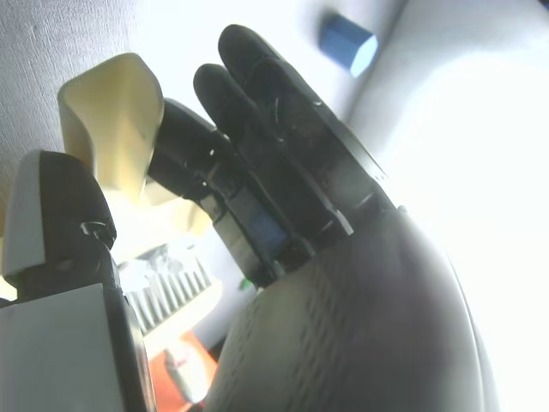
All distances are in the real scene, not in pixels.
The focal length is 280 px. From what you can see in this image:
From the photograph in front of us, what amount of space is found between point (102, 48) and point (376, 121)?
1.146 ft

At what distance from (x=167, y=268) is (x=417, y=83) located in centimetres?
35.1

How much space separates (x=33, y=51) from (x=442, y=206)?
0.451m

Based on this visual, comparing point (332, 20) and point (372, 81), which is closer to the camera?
point (332, 20)

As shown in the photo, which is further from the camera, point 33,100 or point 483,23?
point 483,23

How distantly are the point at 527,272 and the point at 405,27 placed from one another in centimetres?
37.0

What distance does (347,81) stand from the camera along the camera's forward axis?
13.16 inches

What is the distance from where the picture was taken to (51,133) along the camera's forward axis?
0.132m

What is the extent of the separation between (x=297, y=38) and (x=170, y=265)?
22.5cm

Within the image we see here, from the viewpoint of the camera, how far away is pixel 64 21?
0.109m

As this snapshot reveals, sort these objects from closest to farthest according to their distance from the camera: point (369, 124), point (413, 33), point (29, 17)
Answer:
point (29, 17) < point (413, 33) < point (369, 124)

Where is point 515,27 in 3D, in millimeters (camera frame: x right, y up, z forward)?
(212, 182, 261)

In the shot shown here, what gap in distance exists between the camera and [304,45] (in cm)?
23.4

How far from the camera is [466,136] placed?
13.45 inches

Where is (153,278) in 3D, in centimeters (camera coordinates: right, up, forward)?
(-14.6, -6.2, 29.6)

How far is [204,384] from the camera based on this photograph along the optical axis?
38.6 cm

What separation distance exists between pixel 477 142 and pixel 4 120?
412 millimetres

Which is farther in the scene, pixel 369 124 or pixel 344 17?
pixel 369 124

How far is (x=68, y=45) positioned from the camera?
11.5 centimetres

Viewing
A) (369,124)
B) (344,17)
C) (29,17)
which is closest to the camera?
(29,17)

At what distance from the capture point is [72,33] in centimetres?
11.3

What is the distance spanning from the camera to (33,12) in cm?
10.1

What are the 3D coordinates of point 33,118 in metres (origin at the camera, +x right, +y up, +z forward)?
(-0.116, 0.045, 0.123)
